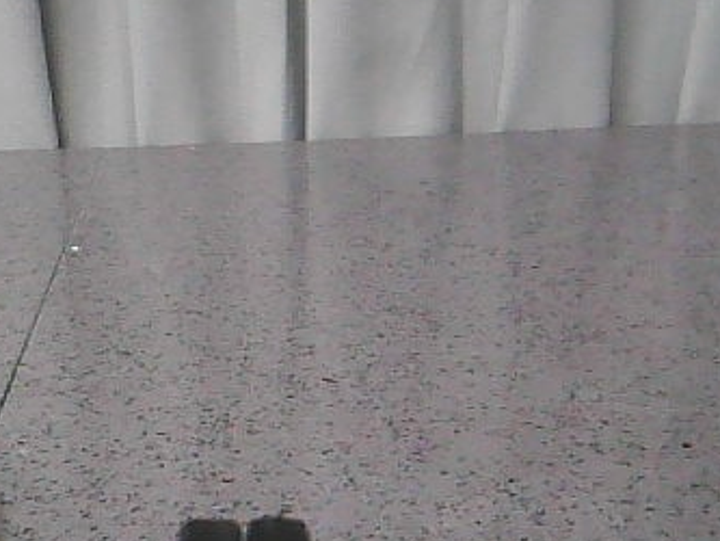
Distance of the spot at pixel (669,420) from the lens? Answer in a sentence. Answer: The distance from the camera to the spot at pixel (669,420) is 38.3 cm.
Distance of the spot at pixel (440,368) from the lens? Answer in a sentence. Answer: The distance from the camera to the spot at pixel (440,368) is 41.3 cm.
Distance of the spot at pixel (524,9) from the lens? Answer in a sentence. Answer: The distance from the camera to the spot at pixel (524,9) is 73.2 cm.
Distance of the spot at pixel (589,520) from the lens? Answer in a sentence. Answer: The distance from the camera to the spot at pixel (589,520) is 32.5 cm.
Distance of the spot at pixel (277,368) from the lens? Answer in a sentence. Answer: The distance from the camera to the spot at pixel (277,368) is 40.9 cm.
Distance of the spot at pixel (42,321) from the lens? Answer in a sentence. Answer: The distance from the camera to the spot at pixel (42,321) is 44.6 cm.
